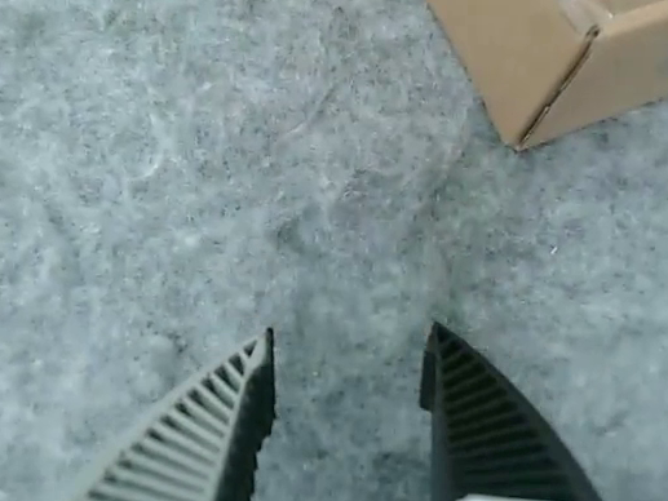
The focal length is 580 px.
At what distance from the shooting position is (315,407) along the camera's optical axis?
0.148m

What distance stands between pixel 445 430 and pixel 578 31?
9.1cm

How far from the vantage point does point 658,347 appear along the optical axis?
0.150 metres

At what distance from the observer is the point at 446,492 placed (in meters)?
0.090

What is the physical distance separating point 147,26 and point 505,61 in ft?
0.349

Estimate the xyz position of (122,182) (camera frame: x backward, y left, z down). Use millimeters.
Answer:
(-166, 60, -19)

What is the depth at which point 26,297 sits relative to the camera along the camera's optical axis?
0.516ft

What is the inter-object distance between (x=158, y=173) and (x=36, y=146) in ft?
0.119

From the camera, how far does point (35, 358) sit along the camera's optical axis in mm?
153

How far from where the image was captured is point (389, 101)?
172 millimetres

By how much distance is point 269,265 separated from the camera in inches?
6.24

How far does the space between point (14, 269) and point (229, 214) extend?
0.194ft

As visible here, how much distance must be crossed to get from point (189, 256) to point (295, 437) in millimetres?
56

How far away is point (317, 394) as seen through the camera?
0.149m

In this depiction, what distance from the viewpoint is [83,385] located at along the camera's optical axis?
0.150 m

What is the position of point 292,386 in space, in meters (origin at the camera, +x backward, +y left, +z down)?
(-0.149, 0.011, 0.035)

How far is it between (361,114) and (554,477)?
4.50 inches

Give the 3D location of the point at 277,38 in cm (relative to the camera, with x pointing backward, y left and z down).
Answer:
(-17.9, 1.7, -6.4)
